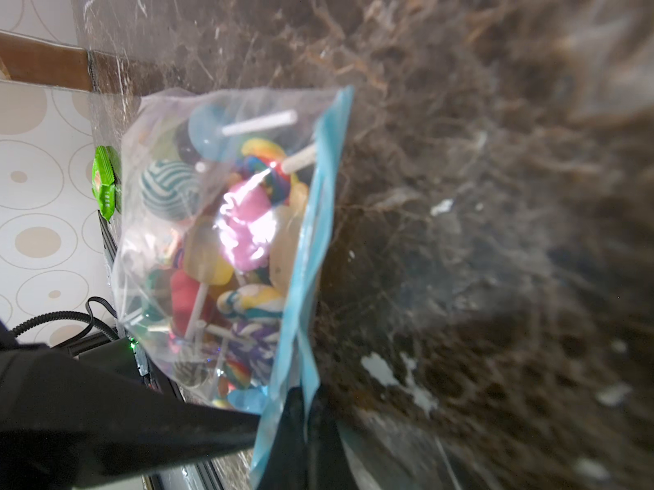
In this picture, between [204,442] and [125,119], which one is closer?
[204,442]

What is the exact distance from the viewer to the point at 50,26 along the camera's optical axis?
34.6 centimetres

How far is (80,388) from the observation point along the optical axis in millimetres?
79

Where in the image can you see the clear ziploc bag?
(213, 238)

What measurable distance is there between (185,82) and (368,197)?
0.380ft

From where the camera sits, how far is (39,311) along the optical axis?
0.488 metres

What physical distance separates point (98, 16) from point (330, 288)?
0.316 metres

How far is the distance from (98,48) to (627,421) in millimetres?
388

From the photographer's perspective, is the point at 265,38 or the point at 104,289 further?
the point at 104,289

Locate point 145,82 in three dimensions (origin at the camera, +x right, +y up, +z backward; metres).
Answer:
(-0.117, 0.097, -0.167)

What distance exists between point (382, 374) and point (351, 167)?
0.170 ft

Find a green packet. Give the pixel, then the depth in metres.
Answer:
(106, 182), 0.300 metres

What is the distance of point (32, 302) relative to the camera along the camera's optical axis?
0.475 metres

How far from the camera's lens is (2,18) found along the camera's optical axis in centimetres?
31.6

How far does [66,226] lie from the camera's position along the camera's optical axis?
18.09 inches

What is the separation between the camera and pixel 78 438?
77mm

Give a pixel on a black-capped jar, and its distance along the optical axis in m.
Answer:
(21,60), 0.244 m

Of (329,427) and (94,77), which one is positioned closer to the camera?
(329,427)

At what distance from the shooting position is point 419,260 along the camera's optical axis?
0.203ft

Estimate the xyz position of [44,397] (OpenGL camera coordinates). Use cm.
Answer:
(-8.2, -4.1, -7.4)
